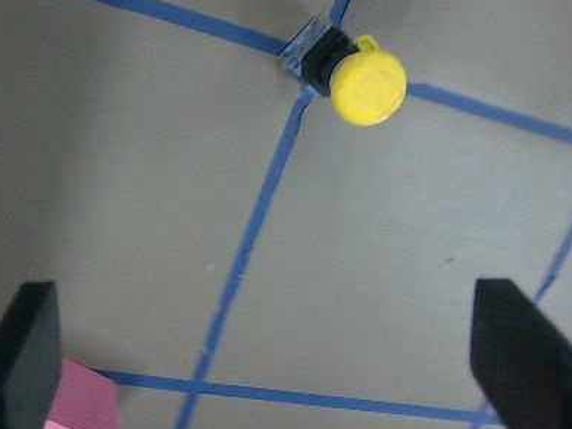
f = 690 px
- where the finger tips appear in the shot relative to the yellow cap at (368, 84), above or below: Below.
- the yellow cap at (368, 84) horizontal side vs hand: Right.
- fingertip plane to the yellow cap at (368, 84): 17.4 centimeters.
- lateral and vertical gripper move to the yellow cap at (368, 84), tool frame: 5.7 centimeters right; 2.4 centimeters up.
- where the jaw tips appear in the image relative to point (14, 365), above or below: Above.
